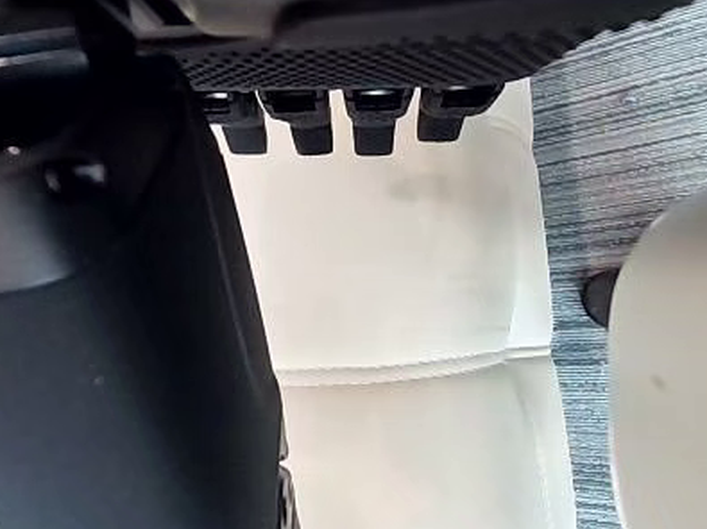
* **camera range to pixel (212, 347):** 2 in.
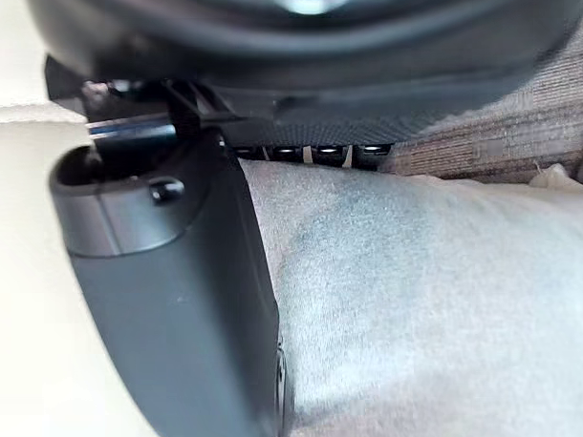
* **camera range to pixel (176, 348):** 2 in.
